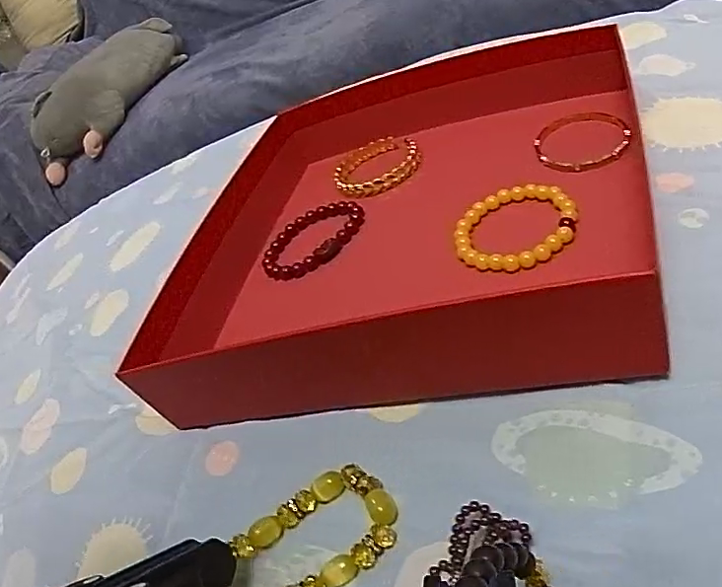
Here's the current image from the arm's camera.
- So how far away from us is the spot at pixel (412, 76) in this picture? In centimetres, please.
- 39.2 cm.
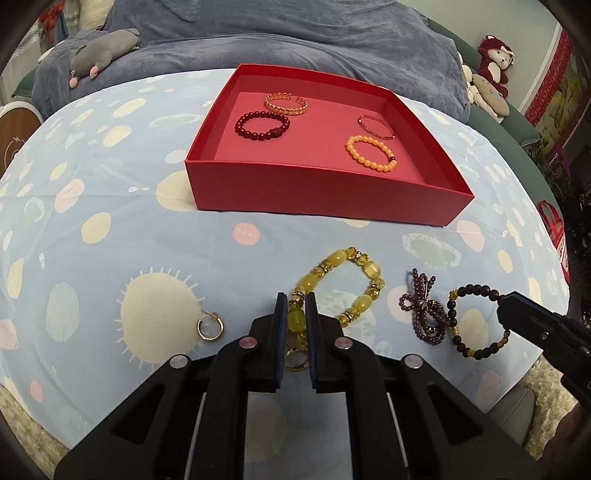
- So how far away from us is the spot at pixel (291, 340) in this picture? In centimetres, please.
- 12.7 cm.
